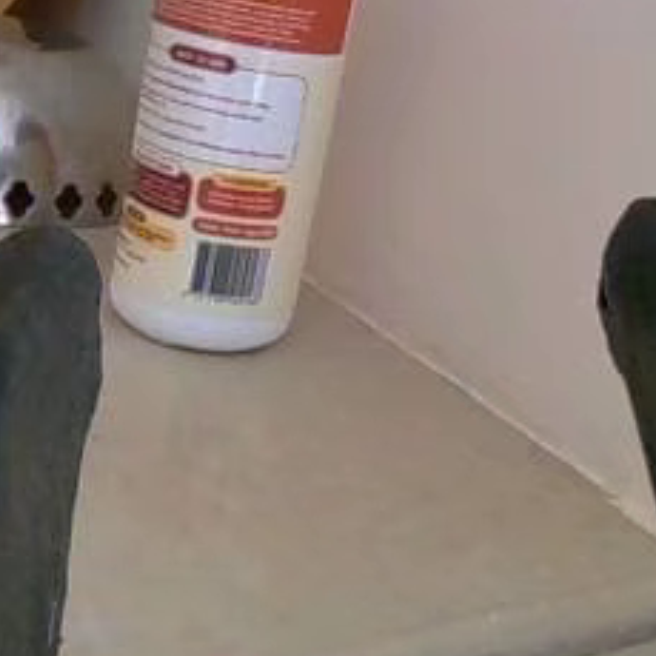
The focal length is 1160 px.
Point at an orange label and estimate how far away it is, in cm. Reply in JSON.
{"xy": [229, 78], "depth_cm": 28.0}
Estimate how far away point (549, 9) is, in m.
0.290
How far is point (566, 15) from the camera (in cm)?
28.4
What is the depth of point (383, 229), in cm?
33.5
